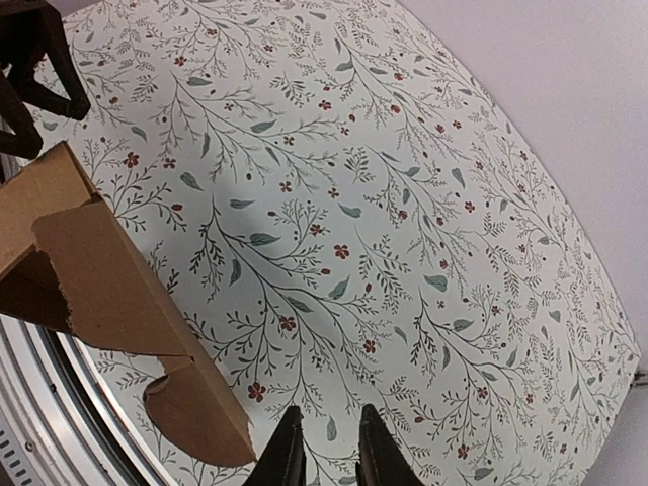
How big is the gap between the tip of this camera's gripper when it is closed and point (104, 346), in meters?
0.077

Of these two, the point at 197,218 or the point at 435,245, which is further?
the point at 435,245

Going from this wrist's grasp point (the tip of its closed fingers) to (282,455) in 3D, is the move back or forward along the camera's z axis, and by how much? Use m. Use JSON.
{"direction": "back", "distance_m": 0.027}

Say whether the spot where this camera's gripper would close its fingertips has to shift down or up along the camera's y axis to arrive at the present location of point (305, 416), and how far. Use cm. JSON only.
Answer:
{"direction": "down", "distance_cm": 11.7}

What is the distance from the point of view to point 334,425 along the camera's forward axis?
30.8cm

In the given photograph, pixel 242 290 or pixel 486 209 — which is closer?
pixel 242 290

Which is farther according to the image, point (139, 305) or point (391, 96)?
point (391, 96)

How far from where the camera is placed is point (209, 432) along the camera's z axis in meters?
0.115

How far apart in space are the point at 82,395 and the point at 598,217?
78.0 centimetres

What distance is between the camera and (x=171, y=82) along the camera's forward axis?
0.380 m

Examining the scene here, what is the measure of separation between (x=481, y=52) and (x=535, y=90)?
121 millimetres

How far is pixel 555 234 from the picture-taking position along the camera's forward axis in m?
0.482

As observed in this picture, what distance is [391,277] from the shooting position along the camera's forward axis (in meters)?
0.375

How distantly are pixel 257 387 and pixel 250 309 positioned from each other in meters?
0.076

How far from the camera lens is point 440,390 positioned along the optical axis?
349 mm

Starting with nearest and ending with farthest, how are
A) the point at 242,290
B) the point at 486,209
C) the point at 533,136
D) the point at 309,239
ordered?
the point at 242,290, the point at 309,239, the point at 486,209, the point at 533,136

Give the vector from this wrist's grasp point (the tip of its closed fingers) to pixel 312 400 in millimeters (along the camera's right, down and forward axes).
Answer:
(-14, 102, 218)

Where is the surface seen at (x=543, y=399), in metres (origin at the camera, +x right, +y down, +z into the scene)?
(0.304, 0.221, 0.382)

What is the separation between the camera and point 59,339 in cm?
26.2

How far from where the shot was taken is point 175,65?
0.389 meters

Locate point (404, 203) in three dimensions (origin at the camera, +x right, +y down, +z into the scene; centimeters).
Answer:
(9.6, -4.6, 41.2)

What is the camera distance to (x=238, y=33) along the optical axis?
0.434 metres

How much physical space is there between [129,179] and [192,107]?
0.118 meters

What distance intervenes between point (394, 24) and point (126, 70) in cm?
46.0

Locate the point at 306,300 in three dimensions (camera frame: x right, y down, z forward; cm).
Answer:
(-1.9, 5.9, 34.2)

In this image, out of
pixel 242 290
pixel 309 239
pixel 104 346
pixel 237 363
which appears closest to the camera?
pixel 104 346

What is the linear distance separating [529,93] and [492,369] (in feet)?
1.483
